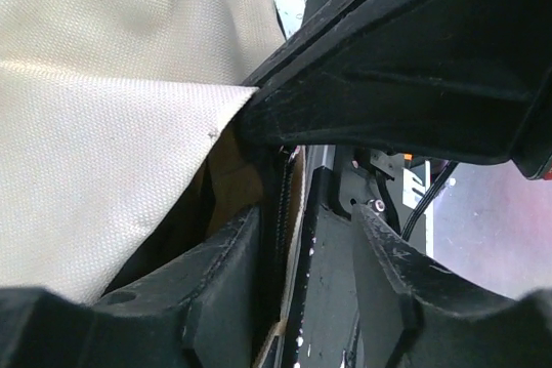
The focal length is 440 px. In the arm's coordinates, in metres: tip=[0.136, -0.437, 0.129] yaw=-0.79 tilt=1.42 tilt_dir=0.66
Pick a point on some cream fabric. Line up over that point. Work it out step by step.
Cream fabric: pixel (75, 21)
Going straight down, the gripper lands at: (304, 214)
Gap right in the image ≈ -0.082 m
Gap up in the image ≈ 0.032 m
Image right, in the arm's axes = (cos(yaw), sin(yaw)) = (cos(-0.79), sin(-0.79)) = (0.704, -0.710)
Image up, in the arm's axes = (-sin(yaw), cos(yaw)) = (0.710, 0.704)
Move = gap right × image right + gap up × image up = -0.082 × (0.704, -0.710) + 0.032 × (0.710, 0.704) = (-0.035, 0.081) m
Target = tip + move = (0.136, -0.437) + (-0.035, 0.081) = (0.101, -0.356) m
Distance to move = √((-0.035)² + 0.081²) = 0.088 m
Lined up before the move (within 0.02 m)? 0.088 ≥ 0.02, so no
